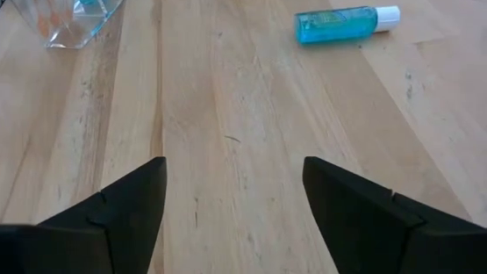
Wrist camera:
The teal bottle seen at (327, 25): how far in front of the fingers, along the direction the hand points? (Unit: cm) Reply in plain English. Ignoring sideways offset, the teal bottle seen at (327, 25) is ahead of the fingertips along the approach axis by 18.0 cm.
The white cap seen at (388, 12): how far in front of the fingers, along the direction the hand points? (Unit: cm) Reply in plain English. Ignoring sideways offset, the white cap seen at (388, 12) is ahead of the fingertips along the approach axis by 18.2 cm.
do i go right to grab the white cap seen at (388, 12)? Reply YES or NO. YES.
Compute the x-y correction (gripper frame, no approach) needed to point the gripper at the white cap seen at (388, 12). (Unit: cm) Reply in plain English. The sideways and vertical offset from the gripper's axis to the white cap seen at (388, 12) is 15.7 cm to the right and 5.7 cm up.
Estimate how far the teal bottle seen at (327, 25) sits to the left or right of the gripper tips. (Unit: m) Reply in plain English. Laterally, the teal bottle seen at (327, 25) lies away from the gripper tips by 0.101 m to the right.
